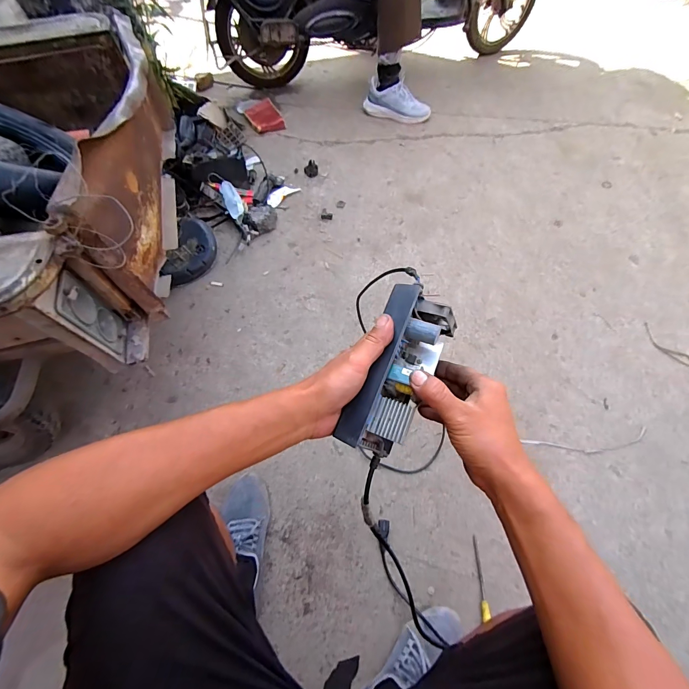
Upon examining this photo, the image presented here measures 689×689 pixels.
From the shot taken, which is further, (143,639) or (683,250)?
(683,250)

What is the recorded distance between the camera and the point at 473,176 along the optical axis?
1281 mm

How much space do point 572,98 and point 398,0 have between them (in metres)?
0.85

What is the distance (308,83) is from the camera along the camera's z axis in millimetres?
1600

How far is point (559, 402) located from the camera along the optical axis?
2.929 feet

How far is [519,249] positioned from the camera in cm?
112.7

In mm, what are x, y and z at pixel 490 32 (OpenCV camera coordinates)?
(670, -1434, 1573)

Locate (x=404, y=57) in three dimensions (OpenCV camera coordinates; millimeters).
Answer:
(272, -1308, 1563)

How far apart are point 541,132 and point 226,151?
4.030 feet

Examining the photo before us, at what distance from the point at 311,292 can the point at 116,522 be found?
0.86 m

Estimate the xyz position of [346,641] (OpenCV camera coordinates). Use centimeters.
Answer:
(0.3, 55.7, 64.3)

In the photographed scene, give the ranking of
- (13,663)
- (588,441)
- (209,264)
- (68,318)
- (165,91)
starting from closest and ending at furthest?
(68,318), (13,663), (588,441), (209,264), (165,91)

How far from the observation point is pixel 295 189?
4.133 feet

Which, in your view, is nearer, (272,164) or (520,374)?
(520,374)

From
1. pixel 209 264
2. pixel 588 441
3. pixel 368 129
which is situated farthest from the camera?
pixel 368 129

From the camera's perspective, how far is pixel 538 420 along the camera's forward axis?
2.836ft

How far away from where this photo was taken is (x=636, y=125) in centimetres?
138.2

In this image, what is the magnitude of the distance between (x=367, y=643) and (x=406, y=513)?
23.9cm

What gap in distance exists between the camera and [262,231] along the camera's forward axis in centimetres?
115.2

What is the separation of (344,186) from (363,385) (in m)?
1.13

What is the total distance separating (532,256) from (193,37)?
207.9 cm

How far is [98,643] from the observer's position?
30.3cm

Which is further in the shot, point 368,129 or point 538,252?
point 368,129
